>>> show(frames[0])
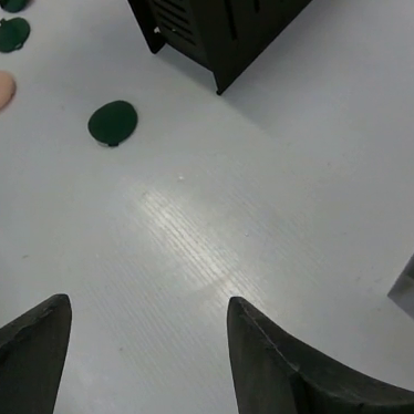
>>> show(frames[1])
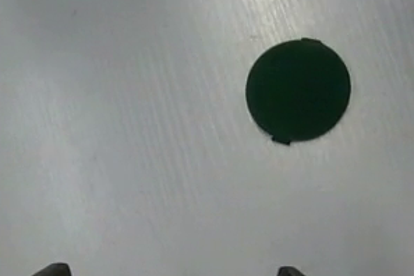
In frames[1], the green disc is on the right.
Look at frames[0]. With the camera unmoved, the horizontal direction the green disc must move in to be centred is right.
